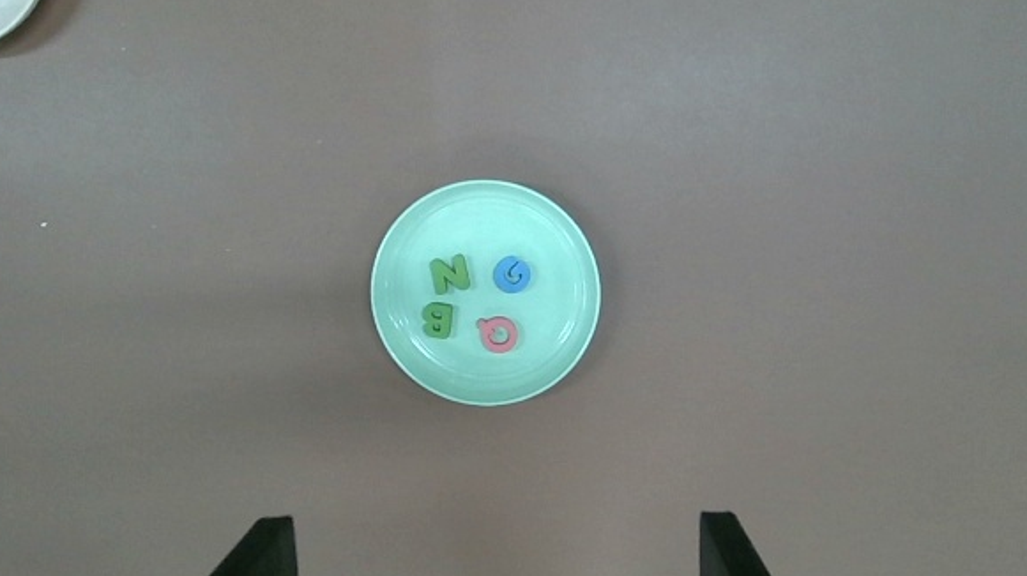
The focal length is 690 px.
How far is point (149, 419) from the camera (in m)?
0.643
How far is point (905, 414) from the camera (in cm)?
62.3
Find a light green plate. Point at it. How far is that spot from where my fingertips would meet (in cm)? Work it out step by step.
Where the fingertips would meet: pixel (498, 525), depth ≈ 16.4 cm
Light green plate: pixel (486, 290), depth ≈ 61.1 cm
Ahead = object depth − fingertip depth = 61.1 − 16.4 = 44.7 cm
Right of the fingertips ≈ -3.9 cm
Down from the fingertips ≈ -4.7 cm
Straight-line distance = √(ahead² + right² + down²) = √(44.7² + (-3.9)² + (-4.7)²) = 45.1 cm
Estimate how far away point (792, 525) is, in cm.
64.3
